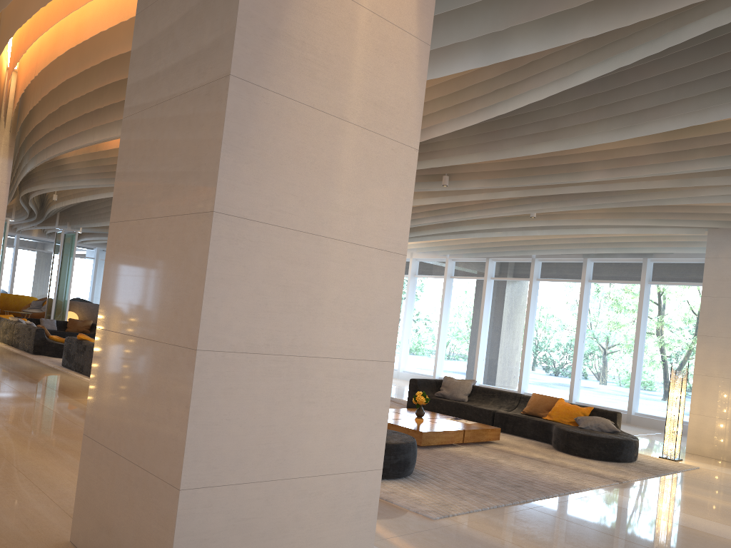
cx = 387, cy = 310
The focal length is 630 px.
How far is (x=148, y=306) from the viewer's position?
10.6 ft

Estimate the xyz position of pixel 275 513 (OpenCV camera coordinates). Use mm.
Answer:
(-561, 1015, 3167)

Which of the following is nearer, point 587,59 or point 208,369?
point 208,369

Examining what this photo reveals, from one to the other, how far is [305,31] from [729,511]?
604 cm

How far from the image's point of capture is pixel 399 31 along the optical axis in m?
3.55

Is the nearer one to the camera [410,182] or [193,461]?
[193,461]

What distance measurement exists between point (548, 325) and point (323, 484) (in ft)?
40.9

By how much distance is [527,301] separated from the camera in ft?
50.3

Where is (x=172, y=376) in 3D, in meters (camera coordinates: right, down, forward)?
(-1.01, 0.31, 2.96)

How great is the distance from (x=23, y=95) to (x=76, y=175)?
260cm

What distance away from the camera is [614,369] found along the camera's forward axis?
13824 mm

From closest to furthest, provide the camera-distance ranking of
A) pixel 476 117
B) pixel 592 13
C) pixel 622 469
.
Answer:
1. pixel 592 13
2. pixel 476 117
3. pixel 622 469

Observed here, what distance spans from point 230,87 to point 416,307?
15521 millimetres

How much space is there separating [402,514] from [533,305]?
11.1 meters

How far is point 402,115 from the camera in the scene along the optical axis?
11.8ft

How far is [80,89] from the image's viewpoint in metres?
7.50

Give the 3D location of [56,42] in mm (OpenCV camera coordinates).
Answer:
(-3599, -2913, 6875)

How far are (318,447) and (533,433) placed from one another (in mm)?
6685

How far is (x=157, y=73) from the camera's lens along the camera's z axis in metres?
3.45

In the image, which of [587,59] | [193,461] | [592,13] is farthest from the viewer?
[587,59]

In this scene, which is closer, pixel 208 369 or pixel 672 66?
pixel 208 369

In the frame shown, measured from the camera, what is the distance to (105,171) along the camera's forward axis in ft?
37.7

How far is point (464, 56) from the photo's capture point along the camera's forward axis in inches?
195
